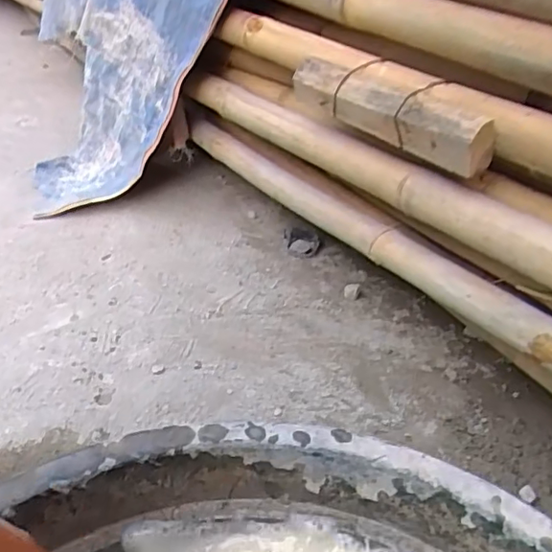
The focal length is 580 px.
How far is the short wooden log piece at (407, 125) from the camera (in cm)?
68.7
